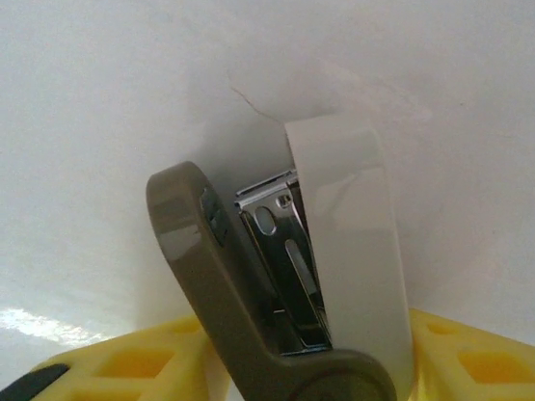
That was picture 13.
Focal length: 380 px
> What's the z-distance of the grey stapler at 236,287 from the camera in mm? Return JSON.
{"value_mm": 65}
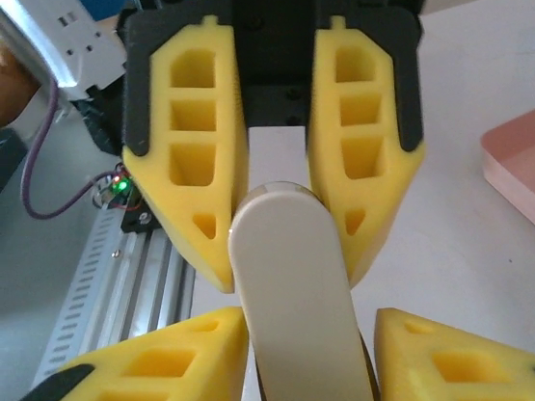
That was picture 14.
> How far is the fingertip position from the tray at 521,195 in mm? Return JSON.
{"value_mm": 286}
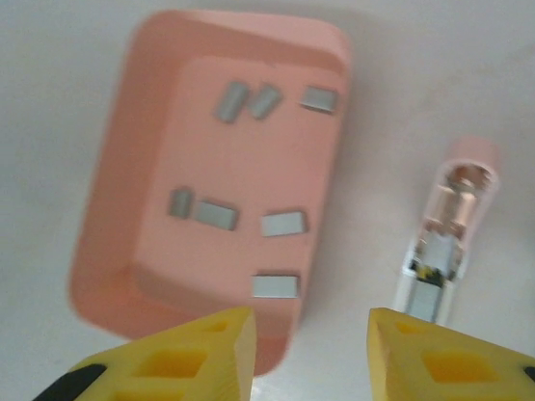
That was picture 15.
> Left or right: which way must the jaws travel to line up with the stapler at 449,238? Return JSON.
{"value": "right"}
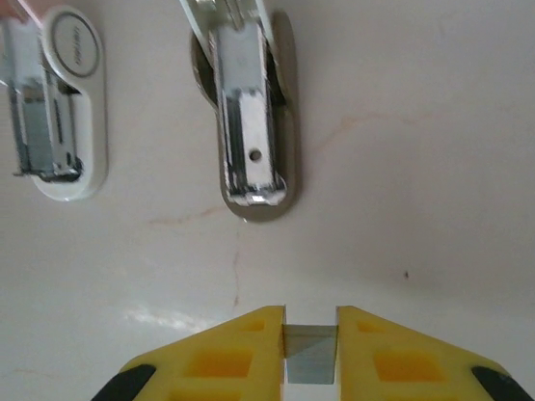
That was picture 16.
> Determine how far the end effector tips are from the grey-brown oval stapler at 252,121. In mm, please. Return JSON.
{"value_mm": 61}
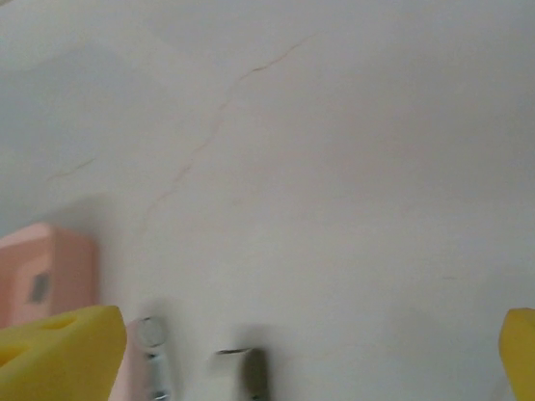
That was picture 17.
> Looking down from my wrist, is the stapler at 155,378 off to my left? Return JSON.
{"value": true}
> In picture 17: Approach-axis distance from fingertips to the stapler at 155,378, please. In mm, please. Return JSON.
{"value_mm": 98}
